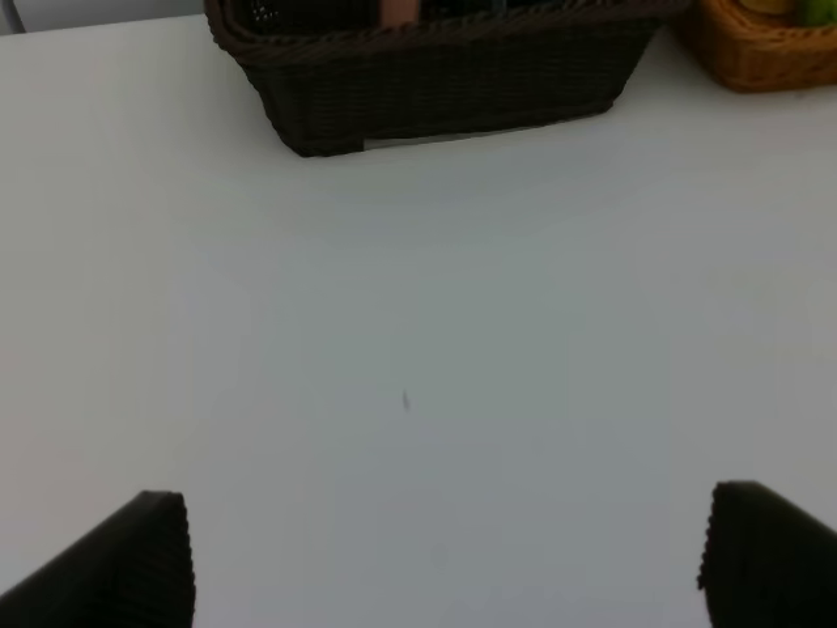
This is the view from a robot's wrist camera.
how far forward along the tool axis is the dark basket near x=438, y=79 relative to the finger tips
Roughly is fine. around 16 inches
